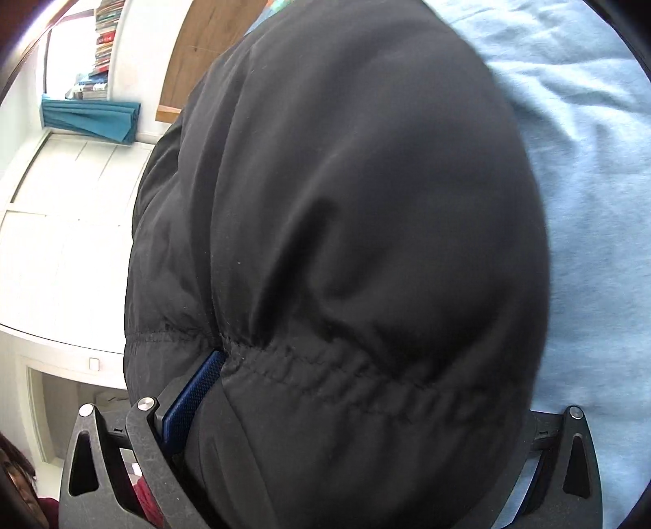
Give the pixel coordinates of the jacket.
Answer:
(346, 227)

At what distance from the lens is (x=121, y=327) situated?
915mm

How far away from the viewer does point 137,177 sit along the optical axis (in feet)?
3.851

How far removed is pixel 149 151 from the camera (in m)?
1.264

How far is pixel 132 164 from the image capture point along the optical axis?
116.1cm

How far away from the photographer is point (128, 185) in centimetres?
112.2

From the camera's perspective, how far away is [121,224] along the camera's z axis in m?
1.045

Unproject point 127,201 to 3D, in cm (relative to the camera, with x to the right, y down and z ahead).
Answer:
(-123.7, -46.1, 110.1)

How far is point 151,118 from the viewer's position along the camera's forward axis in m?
1.087

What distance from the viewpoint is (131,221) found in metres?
1.090

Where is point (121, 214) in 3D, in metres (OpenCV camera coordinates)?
(-1.235, -0.369, 1.057)
